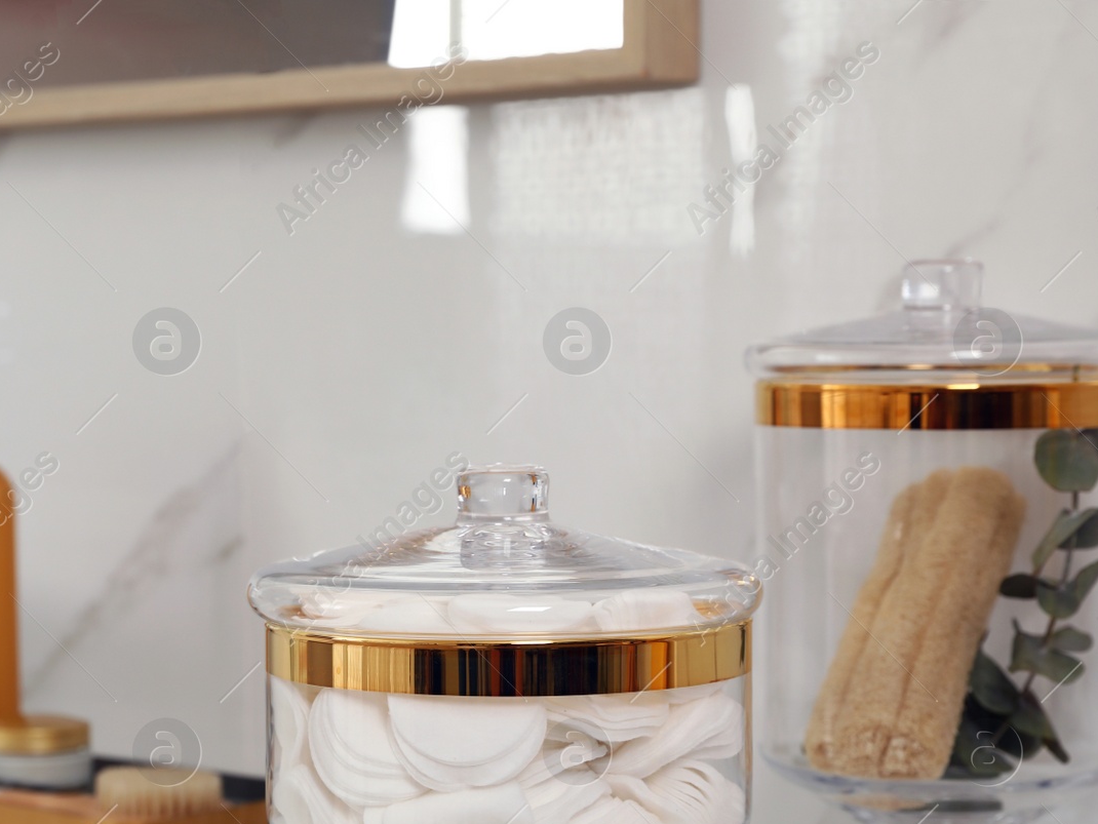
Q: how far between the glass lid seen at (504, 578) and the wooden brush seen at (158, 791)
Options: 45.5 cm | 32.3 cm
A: 32.3 cm
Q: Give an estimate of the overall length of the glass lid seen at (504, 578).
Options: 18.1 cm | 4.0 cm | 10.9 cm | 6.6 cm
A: 18.1 cm
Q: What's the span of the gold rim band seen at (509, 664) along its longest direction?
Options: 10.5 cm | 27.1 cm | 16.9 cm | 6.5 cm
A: 16.9 cm
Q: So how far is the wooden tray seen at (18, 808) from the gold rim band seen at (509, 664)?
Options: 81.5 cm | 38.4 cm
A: 38.4 cm
